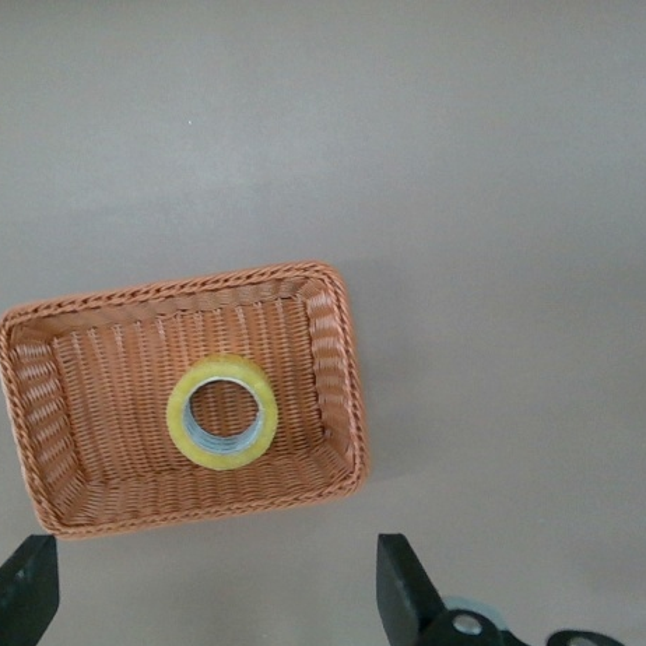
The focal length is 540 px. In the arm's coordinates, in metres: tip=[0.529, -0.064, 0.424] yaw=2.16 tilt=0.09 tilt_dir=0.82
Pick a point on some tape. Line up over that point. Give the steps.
Tape: at (223, 453)
Where the gripper would land: (235, 330)
Offset right in the image: about -0.014 m
Offset up in the image: about -0.116 m
Image right, in the arm's axes = (cos(yaw), sin(yaw)) = (cos(2.16), sin(2.16)) = (-0.556, 0.831)
Image up, in the arm's axes = (-sin(yaw), cos(yaw)) = (-0.831, -0.556)
Move = offset right * image right + offset up * image up = -0.014 * (-0.556, 0.831) + (-0.116) * (-0.831, -0.556) = (0.104, 0.053) m
New position = tip + move = (0.529, -0.064) + (0.104, 0.053) = (0.633, -0.011) m
Length of the move = sqrt(0.104^2 + 0.053^2) = 0.117 m
Lined up before the move (within 0.02 m)? 0.117 >= 0.02, so no
